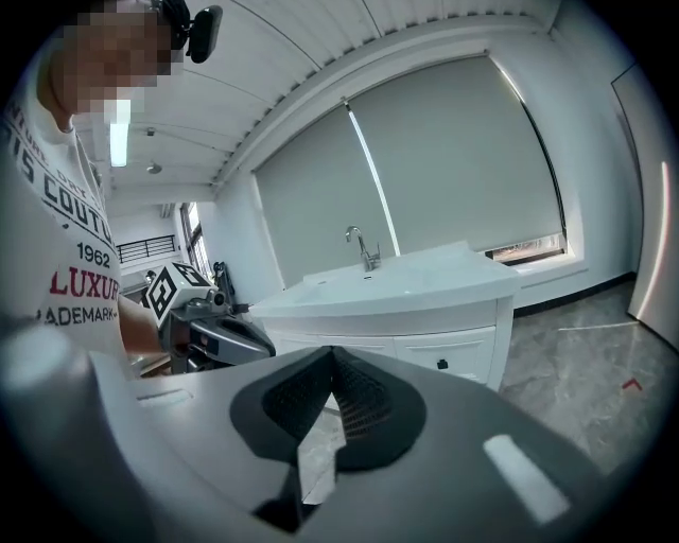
How far does the camera sit from point x=205, y=312 in m? Reply in plain English. From the lens, point x=205, y=312 is about 0.18 m away.
How far does the camera sit from the cabinet seen at x=425, y=318 in m? Reply in plain English. From the lens, the cabinet seen at x=425, y=318 is about 0.42 m away.
How far does the camera sit from point x=221, y=239 in m? Reply in plain English. From the lens, point x=221, y=239 is about 2.90 m away.
How far does the camera sit from point x=289, y=241 in m? Reply in plain English. From the lens, point x=289, y=241 is about 2.26 m away.
How far does the camera sit from point x=336, y=266 in m? Reply in plain English. From the lens, point x=336, y=266 is about 2.00 m away.
How far does the camera sit from point x=263, y=207 in m? Reply in plain English. From the lens, point x=263, y=207 is about 2.35 m away.
Okay, point x=256, y=150 versus point x=479, y=212: which one's closer to the camera? Reply in plain English. Measured from the camera, the closer of point x=256, y=150 and point x=479, y=212 is point x=479, y=212.
how far apart the cabinet seen at x=425, y=318 and point x=479, y=212
Give it in m. Reply in plain English. The real-world distance between the cabinet seen at x=425, y=318 and point x=479, y=212 is approximately 1.45 m.
